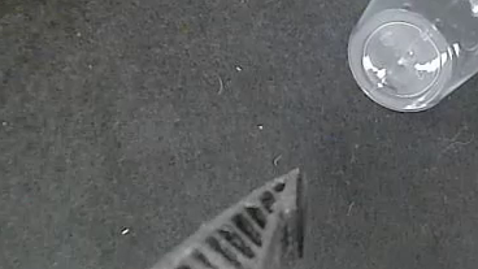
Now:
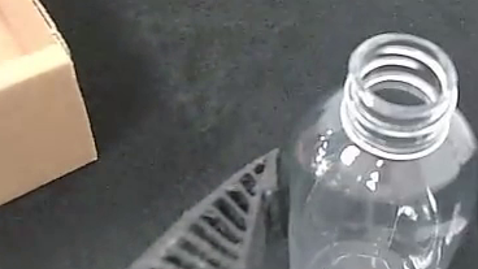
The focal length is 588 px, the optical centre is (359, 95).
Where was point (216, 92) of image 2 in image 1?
out of view
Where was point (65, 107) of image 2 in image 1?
out of view
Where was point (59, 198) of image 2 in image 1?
out of view
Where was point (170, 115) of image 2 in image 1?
out of view
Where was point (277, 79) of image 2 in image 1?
out of view
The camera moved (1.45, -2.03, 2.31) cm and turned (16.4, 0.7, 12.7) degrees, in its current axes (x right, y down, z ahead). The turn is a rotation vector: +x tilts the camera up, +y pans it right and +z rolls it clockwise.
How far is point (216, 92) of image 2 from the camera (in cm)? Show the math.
Same point in image 1: out of view, so can't triangulate
Depth ≈ 22.1 cm
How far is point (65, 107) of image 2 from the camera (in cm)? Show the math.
Same point in image 1: out of view, so can't triangulate
Depth ≈ 16.9 cm
